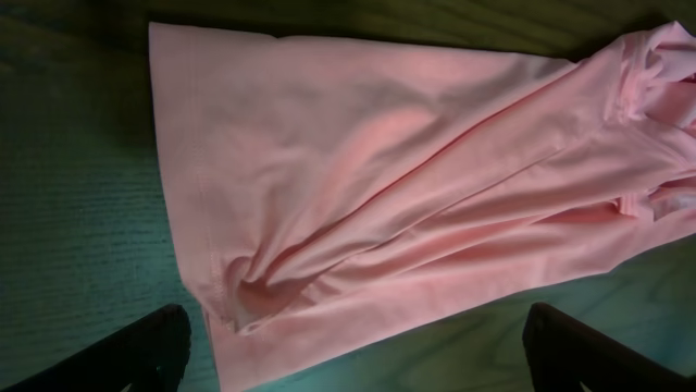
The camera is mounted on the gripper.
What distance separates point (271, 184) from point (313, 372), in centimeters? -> approx 13.5 cm
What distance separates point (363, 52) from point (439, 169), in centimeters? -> approx 8.8 cm
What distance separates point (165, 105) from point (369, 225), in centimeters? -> approx 12.7 cm
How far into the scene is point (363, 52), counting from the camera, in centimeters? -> Close to 19.2 cm.
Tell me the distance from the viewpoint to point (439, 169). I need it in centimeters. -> Around 23.0 cm.
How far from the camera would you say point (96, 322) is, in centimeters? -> Its depth is about 17.7 cm.
